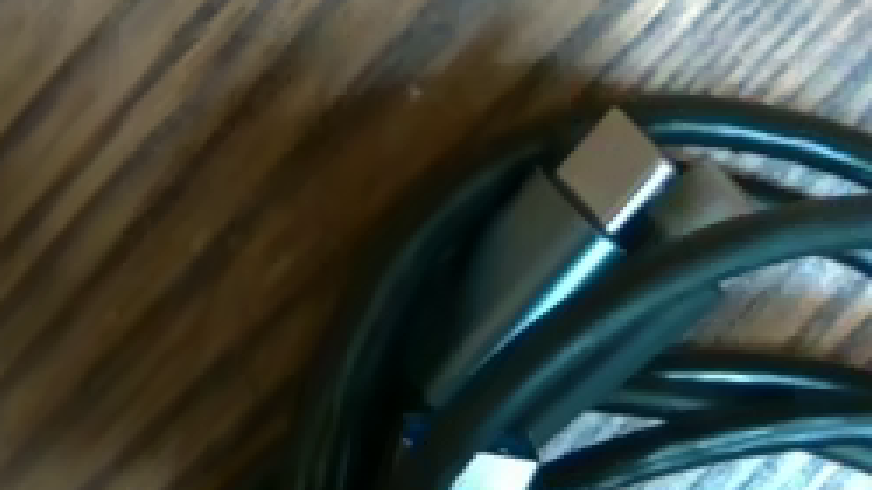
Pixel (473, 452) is 18 mm above the table.
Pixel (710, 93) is 0 mm above the table.
